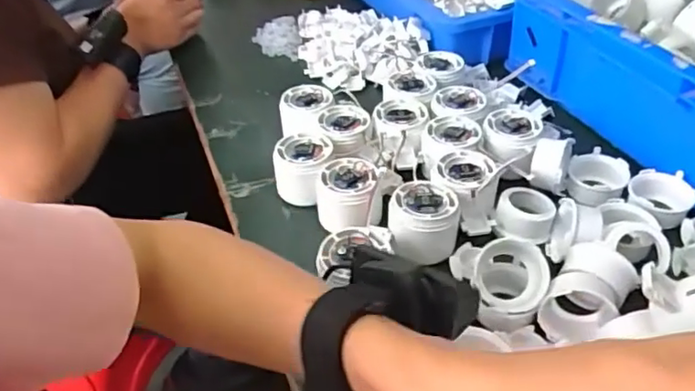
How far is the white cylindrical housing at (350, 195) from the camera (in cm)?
53.4
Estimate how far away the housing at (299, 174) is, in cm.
56.8
